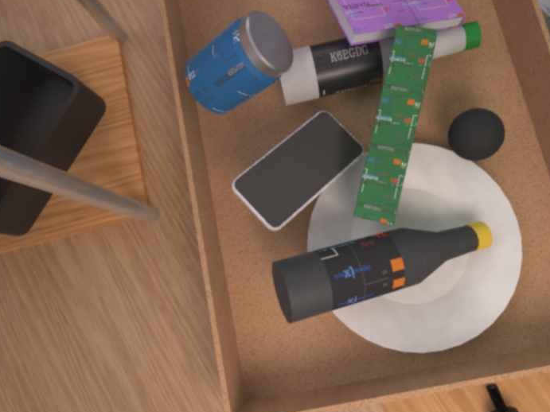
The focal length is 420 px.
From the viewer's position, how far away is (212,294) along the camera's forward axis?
433mm

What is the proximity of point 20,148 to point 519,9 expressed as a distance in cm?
62.3

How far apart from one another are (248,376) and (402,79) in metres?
0.36

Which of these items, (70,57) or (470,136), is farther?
(70,57)

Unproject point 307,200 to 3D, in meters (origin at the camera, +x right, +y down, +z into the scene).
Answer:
(0.035, -0.005, 0.449)

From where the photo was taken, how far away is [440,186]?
481 mm

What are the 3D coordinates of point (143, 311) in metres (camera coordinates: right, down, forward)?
(-0.157, 0.126, 0.512)

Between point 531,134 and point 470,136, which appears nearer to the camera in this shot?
point 470,136

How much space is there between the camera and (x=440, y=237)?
0.43 metres

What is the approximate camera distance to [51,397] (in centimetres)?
50.9

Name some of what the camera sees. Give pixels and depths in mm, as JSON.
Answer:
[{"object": "bottle", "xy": [358, 63], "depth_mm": 467}, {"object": "ball", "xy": [476, 134], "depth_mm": 427}, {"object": "bolt", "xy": [502, 411], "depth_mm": 428}, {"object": "box", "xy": [395, 124], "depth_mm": 410}]

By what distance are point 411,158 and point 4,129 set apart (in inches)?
20.34

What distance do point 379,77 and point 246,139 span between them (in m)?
0.17

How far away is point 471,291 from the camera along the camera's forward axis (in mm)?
456

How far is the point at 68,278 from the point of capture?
53.1 cm

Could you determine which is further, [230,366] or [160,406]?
[160,406]

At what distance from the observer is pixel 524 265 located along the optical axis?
463 millimetres

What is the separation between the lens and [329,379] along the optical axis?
0.47 metres
